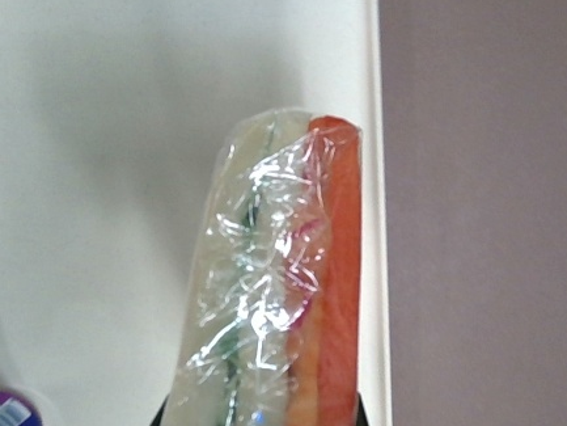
(1) I want the depth gap: how far behind the sandwich located at (266,319) is the spot at (8,123)? Tell me briefly.
Solution: 6.2 inches farther.
(2) Please tell me the depth of the spot at (206,55) as seen from the camera. Tell me briefly.
Solution: The camera is 10.7 inches from the spot at (206,55).
(3) depth of the spot at (42,365)
Tell me briefly.
Solution: Somewhere near 11.6 inches.
(4) What's the z-distance of the spot at (528,365) from the camera? Tell me briefly.
Solution: I'd say 11.2 inches.
(5) Estimate how far the spot at (42,365) lies from the sandwich located at (266,319) in the physical scene. Tell me briefly.
Solution: They're about 9.0 inches apart.
(6) Quick one: depth of the spot at (545,421)? Tell me briefly.
Solution: That's 11.3 inches.
(7) Could you work out the distance between the spot at (20,95) and the spot at (545,421)? Tell me briefly.
Solution: My estimate is 13.9 inches.
